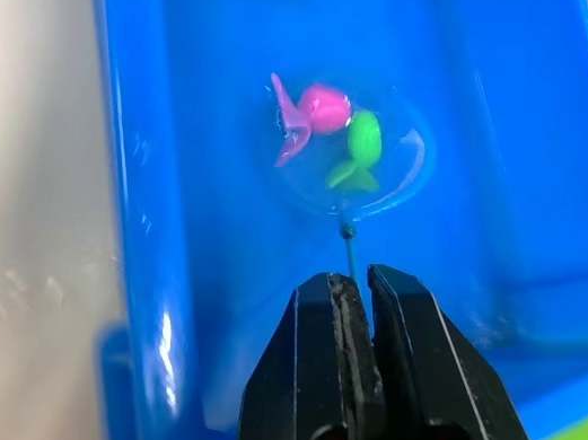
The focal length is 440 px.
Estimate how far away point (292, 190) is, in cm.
16.5
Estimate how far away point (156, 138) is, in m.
0.09
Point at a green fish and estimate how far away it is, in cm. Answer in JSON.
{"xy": [360, 138], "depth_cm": 16.8}
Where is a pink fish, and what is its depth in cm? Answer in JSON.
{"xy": [319, 107], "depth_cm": 16.3}
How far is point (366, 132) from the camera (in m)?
0.17
